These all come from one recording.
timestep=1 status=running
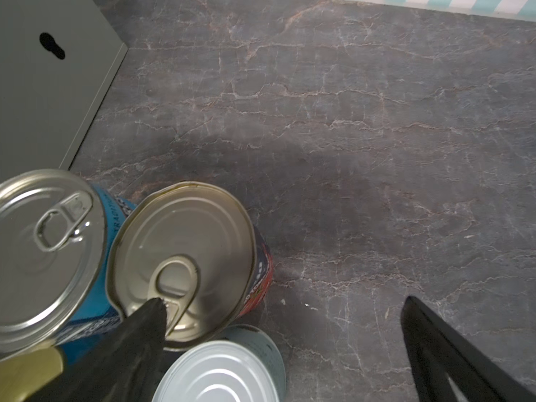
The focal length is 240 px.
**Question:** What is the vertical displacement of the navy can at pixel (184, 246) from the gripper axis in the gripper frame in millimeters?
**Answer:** up 3

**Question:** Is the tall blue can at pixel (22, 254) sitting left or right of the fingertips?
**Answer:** left

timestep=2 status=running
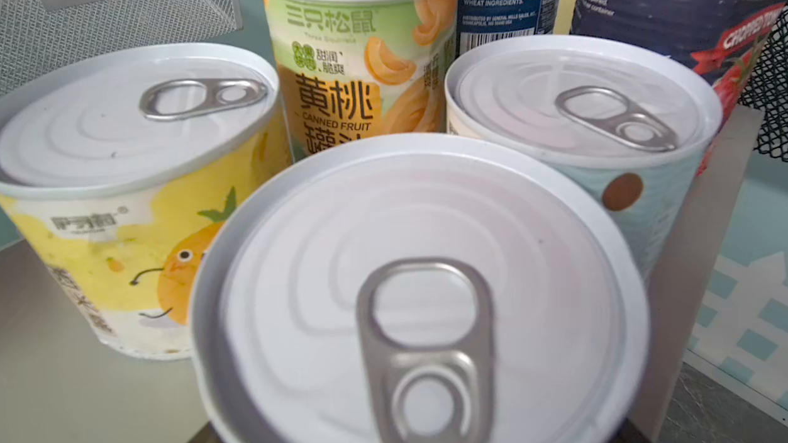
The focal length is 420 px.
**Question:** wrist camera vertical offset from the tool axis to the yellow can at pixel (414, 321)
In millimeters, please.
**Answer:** up 40

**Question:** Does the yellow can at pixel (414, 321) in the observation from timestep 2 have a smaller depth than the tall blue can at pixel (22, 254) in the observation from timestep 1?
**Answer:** Yes.

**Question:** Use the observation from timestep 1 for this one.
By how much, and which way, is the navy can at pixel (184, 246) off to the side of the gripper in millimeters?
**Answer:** left 49

